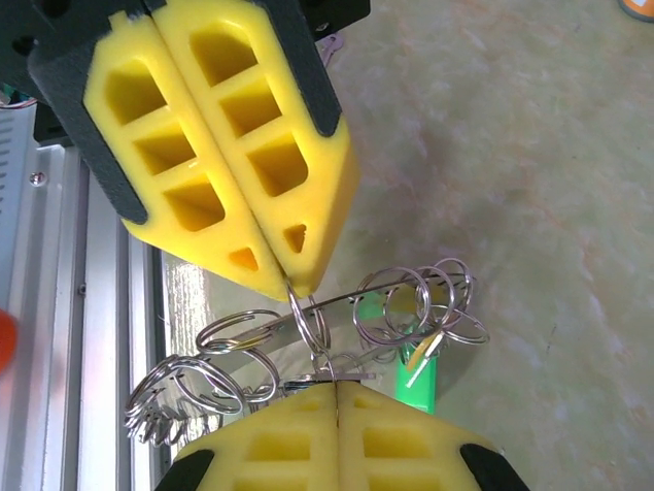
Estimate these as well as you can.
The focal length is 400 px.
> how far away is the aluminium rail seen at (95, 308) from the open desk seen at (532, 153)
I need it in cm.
approx. 31.7 cm
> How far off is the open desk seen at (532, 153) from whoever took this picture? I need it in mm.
approx. 286 mm
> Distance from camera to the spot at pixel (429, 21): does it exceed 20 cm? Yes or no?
yes
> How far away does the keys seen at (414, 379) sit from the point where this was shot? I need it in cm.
approx. 21.5 cm
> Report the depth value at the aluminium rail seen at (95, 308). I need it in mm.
approx. 256 mm
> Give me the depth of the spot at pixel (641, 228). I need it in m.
approx. 0.258 m
